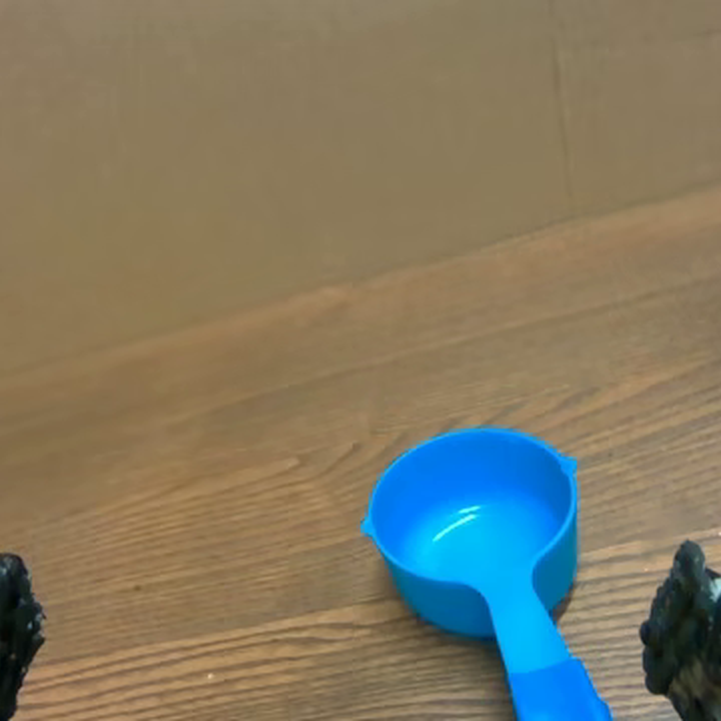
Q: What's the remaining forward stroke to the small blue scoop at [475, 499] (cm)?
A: 18.2 cm.
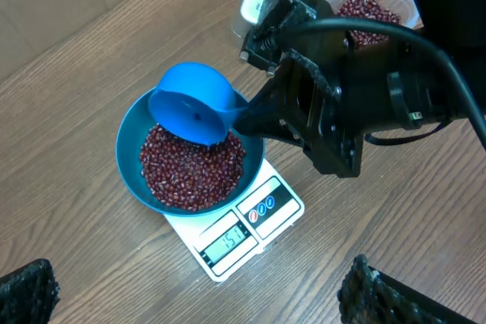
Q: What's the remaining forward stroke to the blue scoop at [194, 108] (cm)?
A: 21.9 cm.
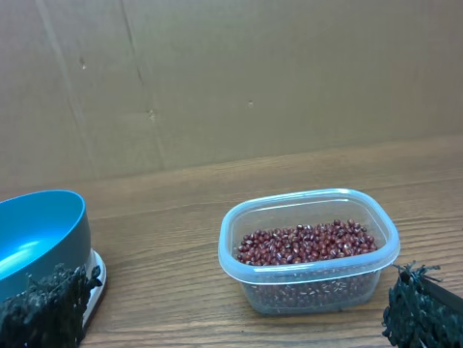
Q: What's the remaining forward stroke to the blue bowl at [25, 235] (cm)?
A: 23.5 cm.
